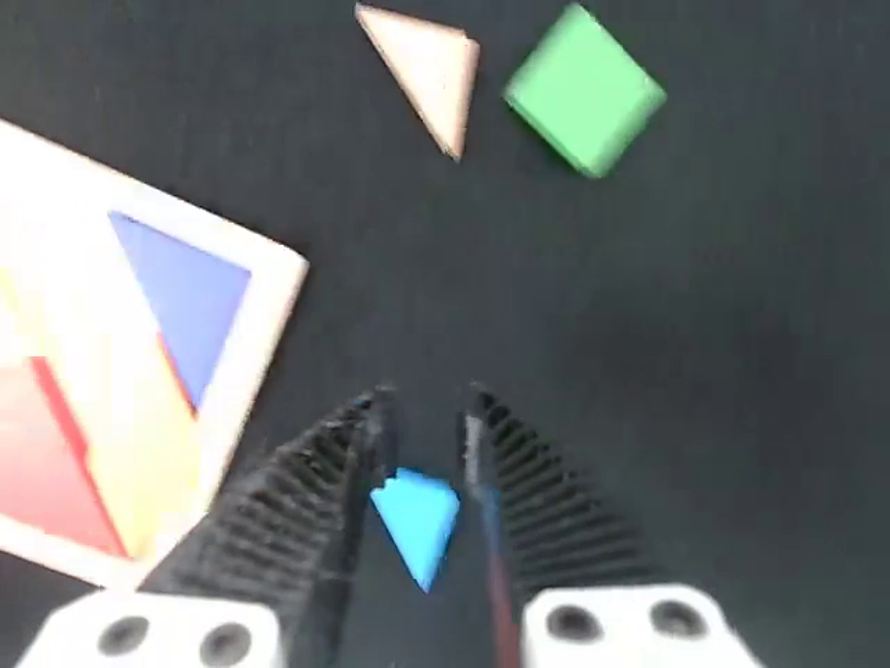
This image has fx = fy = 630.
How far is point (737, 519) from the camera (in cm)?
23.8
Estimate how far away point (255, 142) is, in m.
0.202
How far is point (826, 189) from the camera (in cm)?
23.1
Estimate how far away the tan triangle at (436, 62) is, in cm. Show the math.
Physical span ≈ 2.9 cm
Opposite edges: (399, 87), (473, 39)
Span in the image = √((473 - 399)² + (87 - 39)²) = 88 px
Distance from the camera = focal length · physical span / span in the image = 630 · 2.9 / 88 = 20.8 cm
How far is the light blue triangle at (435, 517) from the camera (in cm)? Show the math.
Physical span ≈ 2.6 cm
Opposite edges: (392, 541), (460, 504)
Span in the image = √((460 - 392)² + (541 - 504)²) = 77 px
Distance from the camera = focal length · physical span / span in the image = 630 · 2.6 / 77 = 21.3 cm
